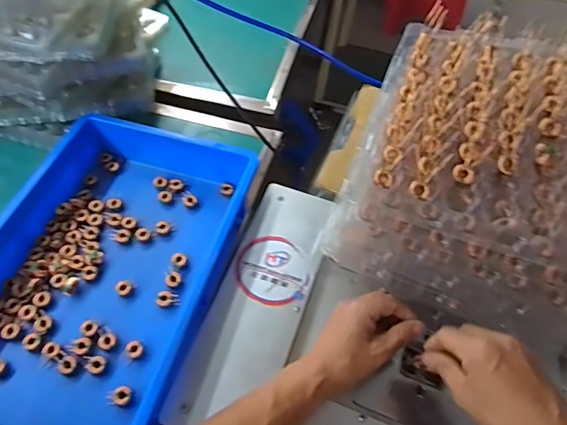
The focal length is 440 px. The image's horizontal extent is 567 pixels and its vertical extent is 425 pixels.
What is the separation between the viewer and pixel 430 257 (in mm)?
482

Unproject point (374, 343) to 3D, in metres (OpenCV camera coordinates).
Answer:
(0.092, 0.135, 0.463)

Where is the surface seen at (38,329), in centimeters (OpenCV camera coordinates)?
(-30.1, 14.4, 51.3)

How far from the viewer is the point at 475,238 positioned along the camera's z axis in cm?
46.0

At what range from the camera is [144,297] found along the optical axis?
1.818ft

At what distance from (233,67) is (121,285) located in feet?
2.009

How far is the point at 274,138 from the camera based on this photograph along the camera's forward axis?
75.6 cm

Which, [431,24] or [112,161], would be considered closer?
[431,24]

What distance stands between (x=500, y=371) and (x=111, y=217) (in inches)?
19.89

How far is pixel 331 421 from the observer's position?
0.466 meters

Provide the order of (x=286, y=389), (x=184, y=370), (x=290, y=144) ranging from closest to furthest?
(x=286, y=389) < (x=184, y=370) < (x=290, y=144)

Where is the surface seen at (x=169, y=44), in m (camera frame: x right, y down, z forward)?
(-0.242, -0.356, 0.893)

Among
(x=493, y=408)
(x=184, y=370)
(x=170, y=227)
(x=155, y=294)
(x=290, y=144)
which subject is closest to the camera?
(x=493, y=408)

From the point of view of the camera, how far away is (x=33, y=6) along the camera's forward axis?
57.0 centimetres

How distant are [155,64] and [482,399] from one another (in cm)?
74.0

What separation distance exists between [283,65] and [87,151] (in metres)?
0.418

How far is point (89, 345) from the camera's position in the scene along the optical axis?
19.98 inches

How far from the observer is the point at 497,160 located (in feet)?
1.521

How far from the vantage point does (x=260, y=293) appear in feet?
1.778

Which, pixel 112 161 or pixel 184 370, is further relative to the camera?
pixel 112 161

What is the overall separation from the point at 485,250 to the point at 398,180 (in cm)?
10.8

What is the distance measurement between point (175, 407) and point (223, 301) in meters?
0.130

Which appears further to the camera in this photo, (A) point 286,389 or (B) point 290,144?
(B) point 290,144
